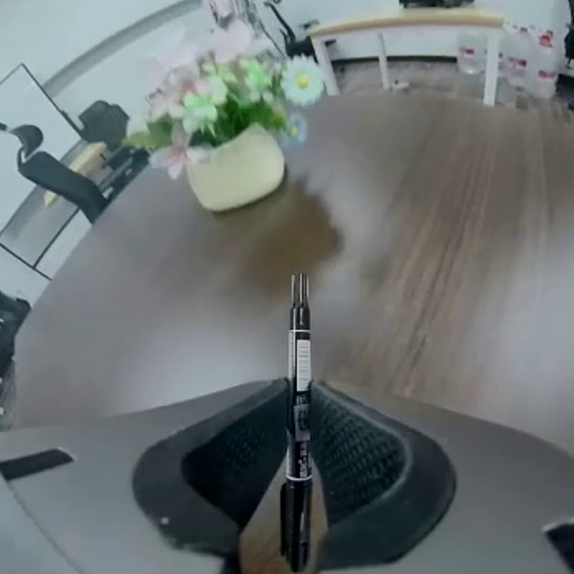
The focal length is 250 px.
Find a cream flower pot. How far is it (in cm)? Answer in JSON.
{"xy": [233, 169], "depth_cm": 27.1}
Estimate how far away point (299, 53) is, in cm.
237.5
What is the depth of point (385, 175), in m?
0.26
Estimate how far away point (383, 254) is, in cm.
21.1
